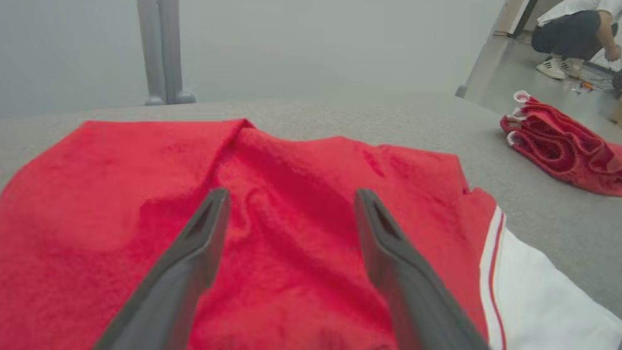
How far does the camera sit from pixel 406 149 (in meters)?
0.254

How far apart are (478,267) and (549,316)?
0.069 meters

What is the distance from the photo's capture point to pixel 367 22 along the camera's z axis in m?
0.792

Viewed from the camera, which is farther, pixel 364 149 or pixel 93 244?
pixel 364 149

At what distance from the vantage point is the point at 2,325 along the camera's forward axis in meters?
0.120

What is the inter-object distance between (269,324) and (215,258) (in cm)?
8.9

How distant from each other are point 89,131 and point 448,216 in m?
0.256

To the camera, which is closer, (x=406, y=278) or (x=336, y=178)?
(x=406, y=278)

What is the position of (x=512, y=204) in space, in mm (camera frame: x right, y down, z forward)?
(199, 29, 320)

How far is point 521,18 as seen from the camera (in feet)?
11.908

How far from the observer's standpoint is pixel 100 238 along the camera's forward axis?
0.490 feet

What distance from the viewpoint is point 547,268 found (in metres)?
0.256

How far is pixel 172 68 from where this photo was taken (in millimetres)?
628

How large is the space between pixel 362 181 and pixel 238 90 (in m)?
0.610

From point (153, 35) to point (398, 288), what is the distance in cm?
66.2

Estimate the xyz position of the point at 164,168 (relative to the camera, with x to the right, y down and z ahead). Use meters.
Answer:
(-0.097, -0.005, 0.199)

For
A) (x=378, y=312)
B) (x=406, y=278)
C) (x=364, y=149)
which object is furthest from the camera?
(x=364, y=149)

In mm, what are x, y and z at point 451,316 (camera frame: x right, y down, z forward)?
(29, 29, 65)

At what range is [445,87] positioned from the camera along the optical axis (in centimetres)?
109.1

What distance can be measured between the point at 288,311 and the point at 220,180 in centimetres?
9.5

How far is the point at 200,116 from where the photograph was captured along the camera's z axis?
0.339m

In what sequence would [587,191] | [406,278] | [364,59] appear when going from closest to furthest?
1. [406,278]
2. [587,191]
3. [364,59]

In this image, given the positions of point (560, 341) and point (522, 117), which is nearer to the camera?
point (560, 341)
